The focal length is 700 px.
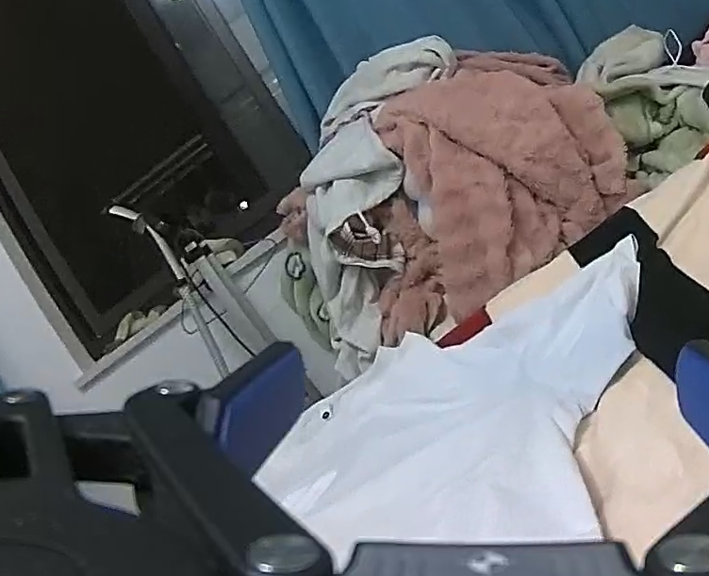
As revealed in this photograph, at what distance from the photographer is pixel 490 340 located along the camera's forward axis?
2.320ft

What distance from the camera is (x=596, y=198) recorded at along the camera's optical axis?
4.187 feet

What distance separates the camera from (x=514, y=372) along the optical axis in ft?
2.10

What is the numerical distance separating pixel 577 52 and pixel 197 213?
1197mm

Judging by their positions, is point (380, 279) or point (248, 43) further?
point (248, 43)

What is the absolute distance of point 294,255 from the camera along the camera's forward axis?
5.464 feet

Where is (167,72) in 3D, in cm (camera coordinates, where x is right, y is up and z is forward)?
(-58.6, 62.9, 200.9)

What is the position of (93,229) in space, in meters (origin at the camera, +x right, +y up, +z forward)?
(-0.816, 0.156, 2.073)

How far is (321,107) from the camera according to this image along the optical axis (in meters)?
1.80

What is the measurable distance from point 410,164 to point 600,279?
708 mm

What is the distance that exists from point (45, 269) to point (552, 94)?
5.249 feet

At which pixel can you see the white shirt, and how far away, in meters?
(469, 411), 0.624 meters

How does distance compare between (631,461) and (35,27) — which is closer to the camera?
(631,461)

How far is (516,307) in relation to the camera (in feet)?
2.50

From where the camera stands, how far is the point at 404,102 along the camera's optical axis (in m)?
1.38

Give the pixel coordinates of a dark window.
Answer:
[83,72]

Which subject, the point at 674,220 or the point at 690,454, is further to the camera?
the point at 674,220

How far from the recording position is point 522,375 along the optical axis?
2.062ft

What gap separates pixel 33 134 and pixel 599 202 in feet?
5.59
